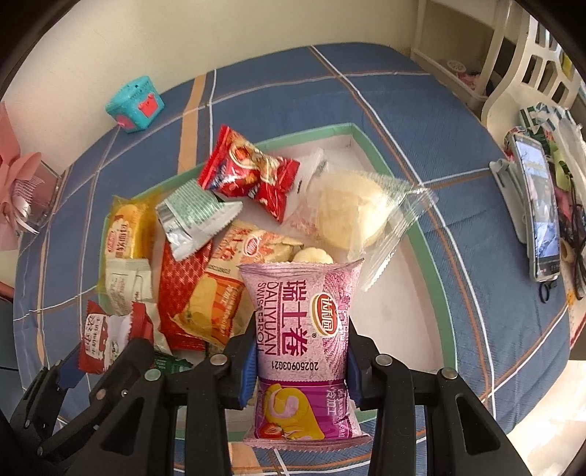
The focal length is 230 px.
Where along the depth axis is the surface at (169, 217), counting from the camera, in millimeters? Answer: ~161 mm.
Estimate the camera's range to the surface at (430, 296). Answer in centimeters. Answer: ~14.4 cm.
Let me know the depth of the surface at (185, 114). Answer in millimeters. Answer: ~262 mm.
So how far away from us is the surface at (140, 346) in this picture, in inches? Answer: ~3.8 in.
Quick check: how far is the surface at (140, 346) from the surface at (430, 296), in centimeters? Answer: ~19.2 cm.
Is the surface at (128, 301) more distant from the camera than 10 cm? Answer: Yes.
